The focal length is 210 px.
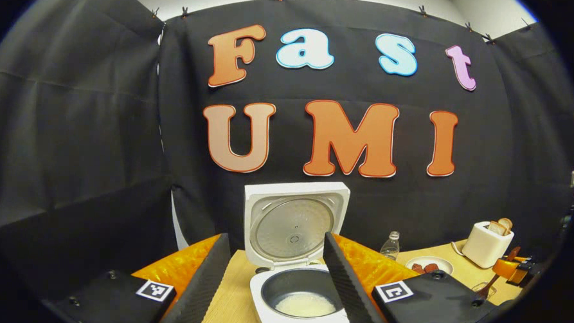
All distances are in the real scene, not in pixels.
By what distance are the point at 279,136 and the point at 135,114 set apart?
0.599 m

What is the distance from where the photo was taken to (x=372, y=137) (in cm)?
69.3

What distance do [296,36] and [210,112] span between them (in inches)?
20.54

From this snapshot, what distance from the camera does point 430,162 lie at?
668 millimetres

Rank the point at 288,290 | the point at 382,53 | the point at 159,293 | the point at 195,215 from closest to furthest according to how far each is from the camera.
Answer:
the point at 159,293 < the point at 288,290 < the point at 382,53 < the point at 195,215

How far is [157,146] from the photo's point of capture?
78.7 centimetres

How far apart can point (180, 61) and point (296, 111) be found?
65.9 centimetres

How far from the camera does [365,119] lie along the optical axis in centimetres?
68.9

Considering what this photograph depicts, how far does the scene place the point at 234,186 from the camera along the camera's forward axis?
2.770ft

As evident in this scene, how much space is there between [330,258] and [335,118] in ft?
2.124

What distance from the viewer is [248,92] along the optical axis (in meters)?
0.768

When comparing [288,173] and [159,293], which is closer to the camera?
[159,293]

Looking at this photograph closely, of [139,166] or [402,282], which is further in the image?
[139,166]

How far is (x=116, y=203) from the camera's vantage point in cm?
50.3

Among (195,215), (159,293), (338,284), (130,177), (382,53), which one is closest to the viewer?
(159,293)

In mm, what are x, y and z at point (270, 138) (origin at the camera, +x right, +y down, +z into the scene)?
(-63, -101, 771)

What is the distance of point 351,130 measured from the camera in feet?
2.307

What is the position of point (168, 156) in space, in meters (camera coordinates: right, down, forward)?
(-0.558, -0.021, 0.852)

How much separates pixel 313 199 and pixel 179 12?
130.0cm

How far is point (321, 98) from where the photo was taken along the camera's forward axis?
2.357ft

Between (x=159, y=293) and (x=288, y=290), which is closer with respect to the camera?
(x=159, y=293)

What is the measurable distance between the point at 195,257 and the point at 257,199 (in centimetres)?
27.5

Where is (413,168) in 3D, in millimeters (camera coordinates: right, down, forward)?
(489, 37, 684)
